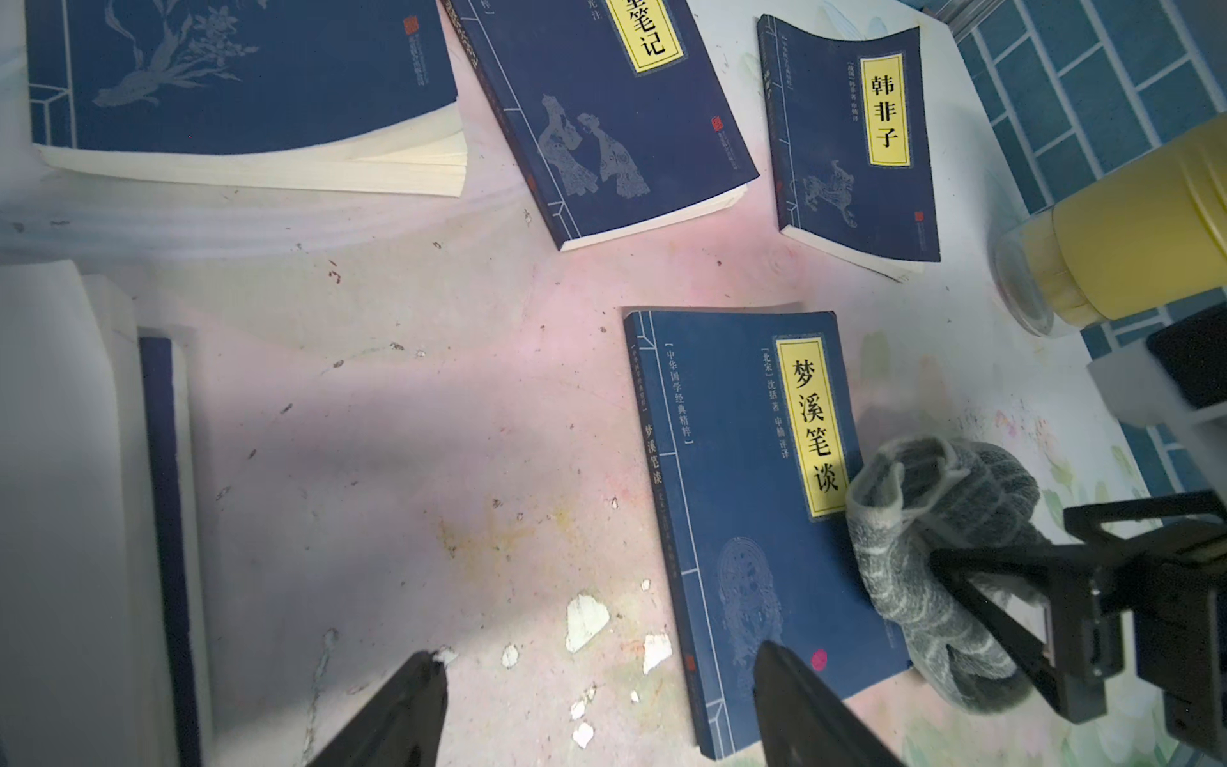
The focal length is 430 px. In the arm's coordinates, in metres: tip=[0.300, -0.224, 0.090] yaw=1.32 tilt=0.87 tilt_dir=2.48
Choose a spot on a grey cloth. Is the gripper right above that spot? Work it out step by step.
Grey cloth: at (939, 493)
Going straight down, the gripper lands at: (512, 614)
Offset right in the image ≈ 0.215 m
Offset up in the image ≈ 0.048 m
Image right, in the arm's axes = (cos(yaw), sin(yaw)) = (cos(1.32), sin(1.32)) = (0.248, 0.969)
Image up, in the arm's axes = (-sin(yaw), cos(yaw)) = (-0.969, 0.248)
Move = offset right * image right + offset up * image up = 0.215 * (0.248, 0.969) + 0.048 * (-0.969, 0.248) = (0.007, 0.220) m
Goal = tip + move = (0.300, -0.224) + (0.007, 0.220) = (0.307, -0.004) m
Length of the move = sqrt(0.007^2 + 0.220^2) = 0.220 m
Lined up (within 0.02 m)? 0.220 >= 0.02, so no
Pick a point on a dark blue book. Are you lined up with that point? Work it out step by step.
Dark blue book: at (841, 89)
Going straight down, the gripper lands at: (512, 614)
Offset right in the image ≈ 0.226 m
Offset up in the image ≈ 0.338 m
Image right, in the arm's axes = (cos(yaw), sin(yaw)) = (cos(1.32), sin(1.32)) = (0.248, 0.969)
Image up, in the arm's axes = (-sin(yaw), cos(yaw)) = (-0.969, 0.248)
Move = offset right * image right + offset up * image up = 0.226 * (0.248, 0.969) + 0.338 * (-0.969, 0.248) = (-0.271, 0.303) m
Goal = tip + move = (0.300, -0.224) + (-0.271, 0.303) = (0.029, 0.079) m
Length of the move = sqrt((-0.271)^2 + 0.303^2) = 0.407 m
Lined up (within 0.02 m)? 0.407 >= 0.02, so no
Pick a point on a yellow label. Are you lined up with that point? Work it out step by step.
Yellow label: at (802, 358)
Going straight down, the gripper lands at: (512, 614)
Offset right in the image ≈ 0.152 m
Offset up in the image ≈ 0.117 m
Image right, in the arm's axes = (cos(yaw), sin(yaw)) = (cos(1.32), sin(1.32)) = (0.248, 0.969)
Image up, in the arm's axes = (-sin(yaw), cos(yaw)) = (-0.969, 0.248)
Move = offset right * image right + offset up * image up = 0.152 * (0.248, 0.969) + 0.117 * (-0.969, 0.248) = (-0.076, 0.176) m
Goal = tip + move = (0.300, -0.224) + (-0.076, 0.176) = (0.224, -0.048) m
Length of the move = sqrt((-0.076)^2 + 0.176^2) = 0.192 m
Lined up (within 0.02 m)? 0.192 >= 0.02, so no
